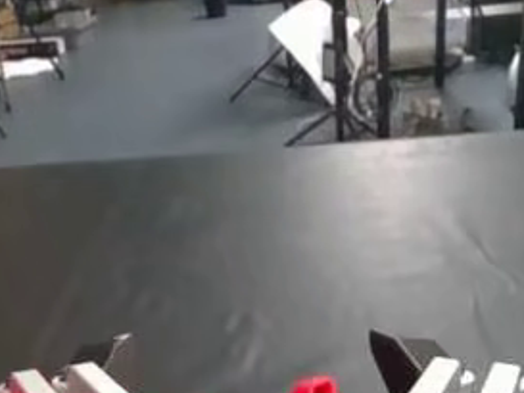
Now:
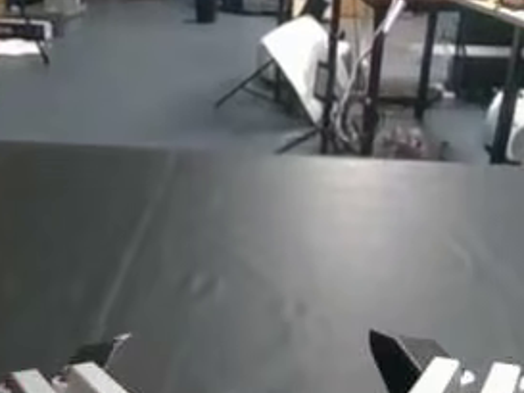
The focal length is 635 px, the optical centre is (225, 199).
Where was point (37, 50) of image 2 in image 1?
[51, 67]
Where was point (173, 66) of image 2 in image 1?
[187, 65]
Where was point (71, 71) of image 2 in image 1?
[86, 84]
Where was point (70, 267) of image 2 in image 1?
[13, 298]
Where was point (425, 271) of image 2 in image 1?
[386, 262]
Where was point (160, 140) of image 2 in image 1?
[178, 142]
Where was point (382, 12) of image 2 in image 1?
out of view
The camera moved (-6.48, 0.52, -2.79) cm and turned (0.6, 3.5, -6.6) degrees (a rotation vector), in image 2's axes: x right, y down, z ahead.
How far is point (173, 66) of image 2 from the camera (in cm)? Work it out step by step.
Match in image 1: (187, 65)
Lens distortion: small
Corrected for the turn = (187, 65) rotated by (-0.6, -3.5, 6.6) degrees = (163, 66)
Shift in x = 163 − 173 = -10 px
Pixels from centre = 163 − 225 = -62 px
Depth = (focal length × move right − pixels from centre × move ahead) / shift = (635 × (-6.48) − (-62) × (-2.79)) / (-10) = (-4114.8 − 172.98) / (-10) = -4287.78 / (-10) = 428.8 cm
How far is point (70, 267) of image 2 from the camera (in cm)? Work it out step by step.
Match in image 1: (13, 298)
Lens distortion: small
Corrected for the turn = (13, 298) rotated by (-0.6, -3.5, 6.6) degrees = (-42, 279)
Shift in x = -42 − 70 = -112 px
Pixels from centre = -42 − 225 = -267 px
Depth = (focal length × move right − pixels from centre × move ahead) / shift = (635 × (-6.48) − (-267) × (-2.79)) / (-112) = (-4114.8 − 744.93) / (-112) = -4859.73 / (-112) = 43.4 cm
